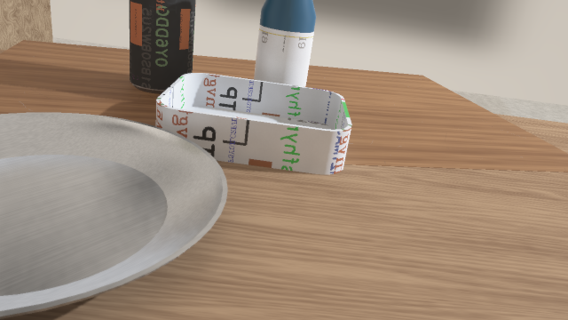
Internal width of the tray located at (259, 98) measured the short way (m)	0.09
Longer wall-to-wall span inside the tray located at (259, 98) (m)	0.12
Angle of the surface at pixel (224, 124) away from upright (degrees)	0
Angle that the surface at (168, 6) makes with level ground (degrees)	90
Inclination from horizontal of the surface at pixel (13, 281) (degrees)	0
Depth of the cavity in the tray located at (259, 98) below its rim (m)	0.03
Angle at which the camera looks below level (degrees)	24
